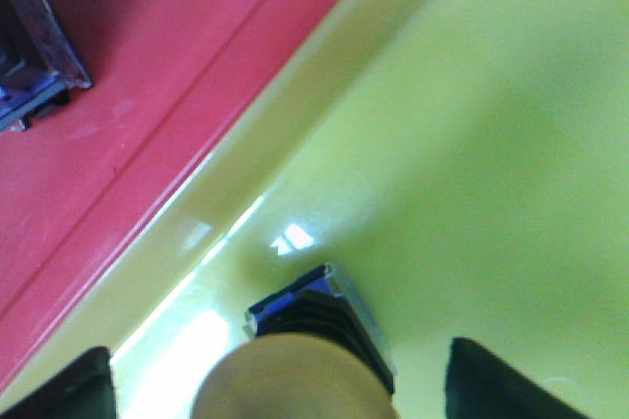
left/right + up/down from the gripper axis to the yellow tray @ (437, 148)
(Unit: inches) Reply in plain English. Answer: The sideways and vertical offset from the gripper's axis to the yellow tray @ (437, 148) is 1.7 in right and 1.6 in up.
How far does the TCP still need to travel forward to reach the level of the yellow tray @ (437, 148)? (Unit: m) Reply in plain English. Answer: The along-axis distance from the fingertips to the yellow tray @ (437, 148) works out to 0.060 m.
